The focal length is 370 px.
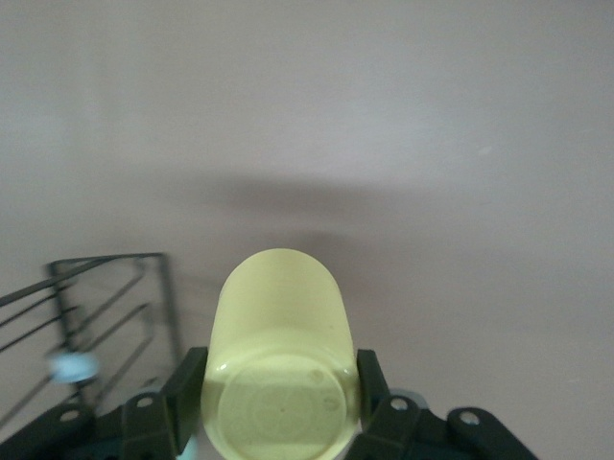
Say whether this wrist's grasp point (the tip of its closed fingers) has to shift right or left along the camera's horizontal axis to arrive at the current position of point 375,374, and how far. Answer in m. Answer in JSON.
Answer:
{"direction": "right", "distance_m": 0.034}

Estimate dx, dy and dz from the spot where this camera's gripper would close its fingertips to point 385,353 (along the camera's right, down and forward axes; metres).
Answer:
(0.092, 0.072, 0.235)

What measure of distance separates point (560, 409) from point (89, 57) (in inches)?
24.08

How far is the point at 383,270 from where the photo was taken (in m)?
0.38

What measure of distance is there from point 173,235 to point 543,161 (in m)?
0.38

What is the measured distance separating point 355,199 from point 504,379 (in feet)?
0.83

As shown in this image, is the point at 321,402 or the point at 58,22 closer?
the point at 321,402

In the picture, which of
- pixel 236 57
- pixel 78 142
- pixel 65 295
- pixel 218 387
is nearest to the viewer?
pixel 218 387

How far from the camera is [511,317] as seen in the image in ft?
1.25

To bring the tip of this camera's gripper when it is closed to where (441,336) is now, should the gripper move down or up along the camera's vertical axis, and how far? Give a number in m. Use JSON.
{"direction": "down", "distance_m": 0.052}

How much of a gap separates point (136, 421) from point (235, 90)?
0.32 meters

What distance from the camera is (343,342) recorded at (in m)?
0.14

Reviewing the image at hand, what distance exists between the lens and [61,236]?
15.82 inches

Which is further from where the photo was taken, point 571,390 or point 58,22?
point 571,390

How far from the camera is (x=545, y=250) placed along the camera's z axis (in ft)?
1.21

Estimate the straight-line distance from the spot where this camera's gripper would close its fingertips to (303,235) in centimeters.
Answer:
22.6

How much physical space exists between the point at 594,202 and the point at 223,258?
1.225ft

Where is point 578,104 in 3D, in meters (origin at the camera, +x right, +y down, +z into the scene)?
(0.250, -0.118, 0.342)

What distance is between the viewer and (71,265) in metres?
0.41

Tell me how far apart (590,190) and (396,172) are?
186mm

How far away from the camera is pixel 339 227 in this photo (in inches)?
14.92

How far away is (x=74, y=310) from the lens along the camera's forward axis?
1.359 ft

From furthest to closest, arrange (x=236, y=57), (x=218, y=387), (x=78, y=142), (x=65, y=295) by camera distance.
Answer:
(x=65, y=295)
(x=78, y=142)
(x=236, y=57)
(x=218, y=387)

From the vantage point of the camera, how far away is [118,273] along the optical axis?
40.4 centimetres

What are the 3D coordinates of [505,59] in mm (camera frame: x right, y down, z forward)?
(181, -159, 340)

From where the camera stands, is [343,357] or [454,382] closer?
[343,357]

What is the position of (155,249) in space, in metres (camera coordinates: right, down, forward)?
(-0.165, 0.019, 0.397)
